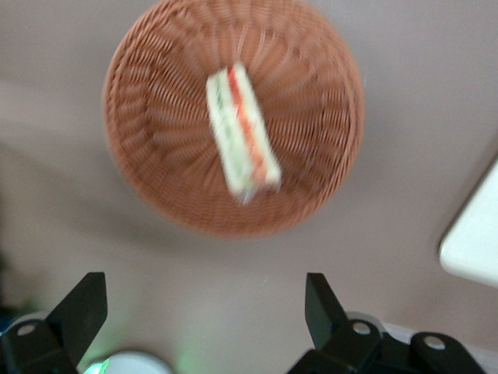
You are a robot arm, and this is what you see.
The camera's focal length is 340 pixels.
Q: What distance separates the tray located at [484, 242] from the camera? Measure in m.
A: The camera is 0.463 meters from the tray located at [484, 242].
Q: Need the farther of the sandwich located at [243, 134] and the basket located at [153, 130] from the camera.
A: My answer is the basket.
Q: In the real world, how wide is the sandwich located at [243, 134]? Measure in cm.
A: 5.1 centimeters or so.
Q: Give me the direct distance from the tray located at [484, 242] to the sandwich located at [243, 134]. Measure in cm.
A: Straight line: 38.1 centimeters.
